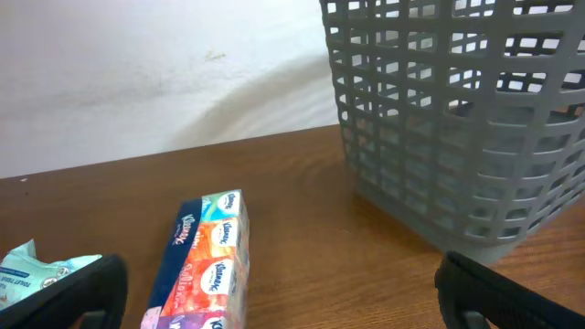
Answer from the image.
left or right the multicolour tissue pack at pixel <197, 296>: left
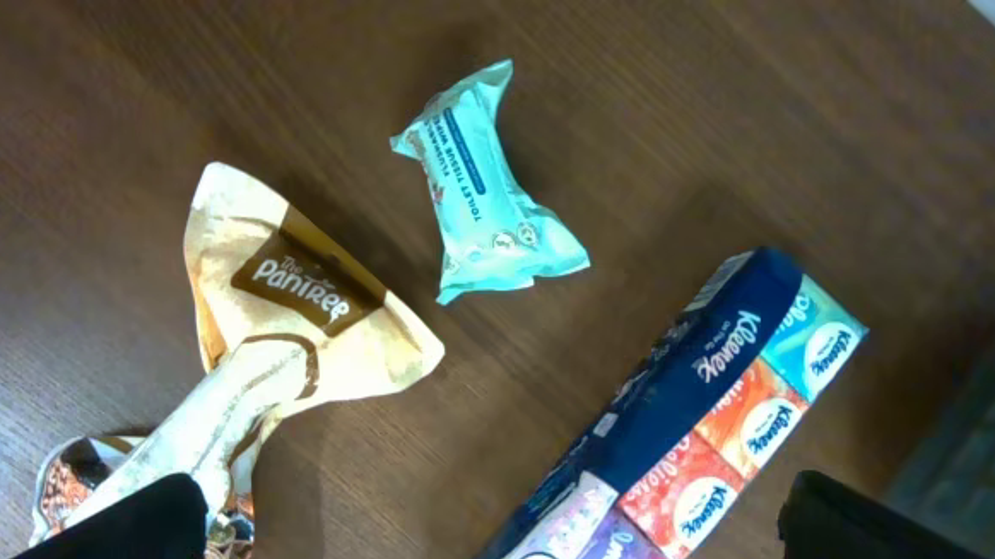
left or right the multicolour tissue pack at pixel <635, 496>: right
